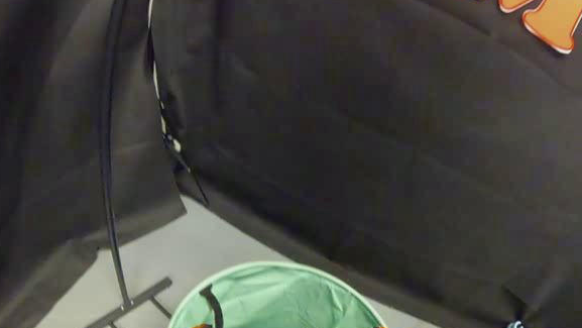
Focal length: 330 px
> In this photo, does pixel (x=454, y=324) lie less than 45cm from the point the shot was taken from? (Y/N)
N.
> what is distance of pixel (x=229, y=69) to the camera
81.3cm.
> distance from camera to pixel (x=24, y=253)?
65.1cm.
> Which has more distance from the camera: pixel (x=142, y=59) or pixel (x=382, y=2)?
Pixel (x=142, y=59).
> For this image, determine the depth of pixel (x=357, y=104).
75.3cm.
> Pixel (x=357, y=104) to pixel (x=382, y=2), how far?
28.5cm.
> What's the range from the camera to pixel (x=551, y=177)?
65.8cm.
